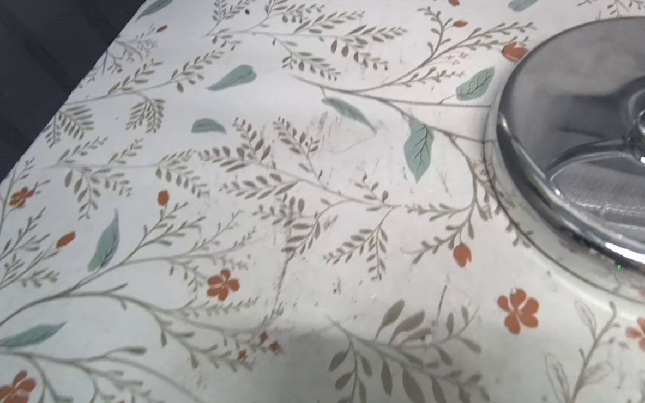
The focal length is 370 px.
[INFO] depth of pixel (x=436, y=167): 7 in
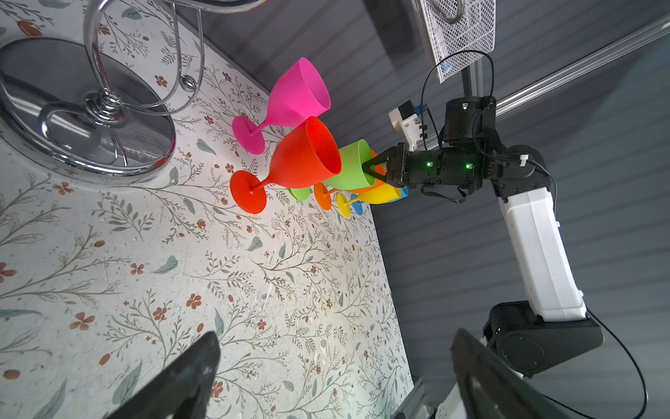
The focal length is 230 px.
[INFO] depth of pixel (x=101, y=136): 10 in
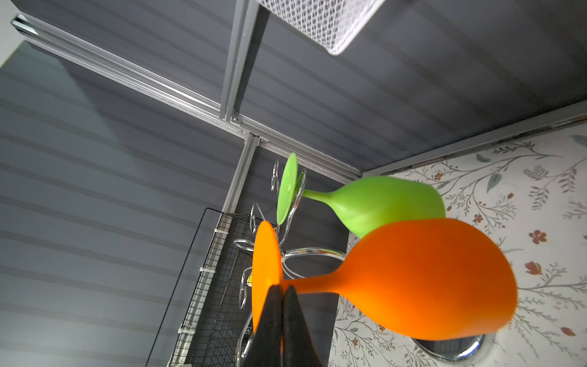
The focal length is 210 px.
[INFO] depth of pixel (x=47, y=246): 17 in
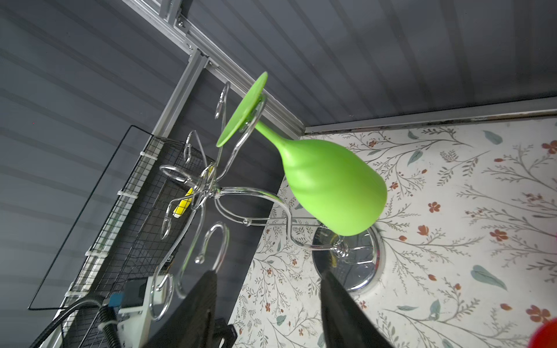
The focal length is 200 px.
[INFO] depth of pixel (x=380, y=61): 14 in
